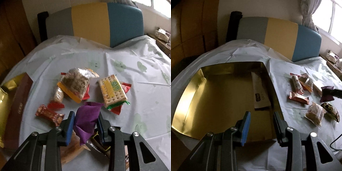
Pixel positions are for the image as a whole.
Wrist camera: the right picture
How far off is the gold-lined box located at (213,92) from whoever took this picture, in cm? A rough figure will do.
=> 25 centimeters.
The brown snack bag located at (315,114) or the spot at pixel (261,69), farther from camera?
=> The spot at pixel (261,69).
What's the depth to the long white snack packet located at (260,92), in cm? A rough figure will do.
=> 24 centimeters.
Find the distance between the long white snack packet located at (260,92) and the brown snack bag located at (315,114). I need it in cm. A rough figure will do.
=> 19 centimeters.
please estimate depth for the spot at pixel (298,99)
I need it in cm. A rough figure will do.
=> 24 centimeters.
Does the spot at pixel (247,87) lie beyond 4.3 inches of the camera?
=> Yep.
